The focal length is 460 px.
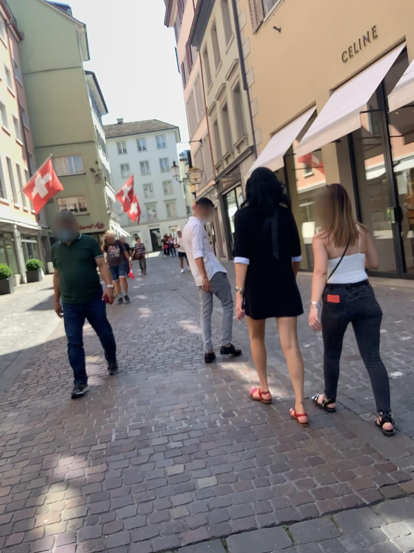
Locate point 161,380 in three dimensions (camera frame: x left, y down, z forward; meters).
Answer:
(0.43, 0.97, 4.28)

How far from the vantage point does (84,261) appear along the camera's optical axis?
172 inches

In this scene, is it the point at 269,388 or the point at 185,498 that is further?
the point at 269,388

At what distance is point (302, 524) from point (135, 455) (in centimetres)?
118

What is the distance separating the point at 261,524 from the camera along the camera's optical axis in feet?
6.69

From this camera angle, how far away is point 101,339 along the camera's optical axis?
15.2 ft

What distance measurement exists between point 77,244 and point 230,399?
2.06 meters

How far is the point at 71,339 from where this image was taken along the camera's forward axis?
4.35 m

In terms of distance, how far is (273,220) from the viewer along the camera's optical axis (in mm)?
3055

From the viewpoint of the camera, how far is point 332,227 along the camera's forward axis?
2932mm

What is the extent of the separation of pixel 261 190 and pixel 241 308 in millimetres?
792

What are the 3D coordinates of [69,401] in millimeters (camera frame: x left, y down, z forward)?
(1203, 1098, 4012)

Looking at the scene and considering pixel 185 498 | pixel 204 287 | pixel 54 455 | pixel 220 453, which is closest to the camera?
pixel 185 498

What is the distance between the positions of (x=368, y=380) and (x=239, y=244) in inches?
59.3

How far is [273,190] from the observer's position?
3061mm

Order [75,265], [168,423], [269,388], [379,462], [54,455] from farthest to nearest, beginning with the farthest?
[75,265] > [269,388] > [168,423] > [54,455] > [379,462]

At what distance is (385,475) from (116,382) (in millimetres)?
2710

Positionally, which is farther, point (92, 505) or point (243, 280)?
point (243, 280)

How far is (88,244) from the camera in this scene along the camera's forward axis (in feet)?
14.4

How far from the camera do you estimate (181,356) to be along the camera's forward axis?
4.98 metres

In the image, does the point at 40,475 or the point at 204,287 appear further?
the point at 204,287

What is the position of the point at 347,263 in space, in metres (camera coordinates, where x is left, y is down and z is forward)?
(-0.88, -0.07, 2.94)

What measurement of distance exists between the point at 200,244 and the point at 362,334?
2.39 metres
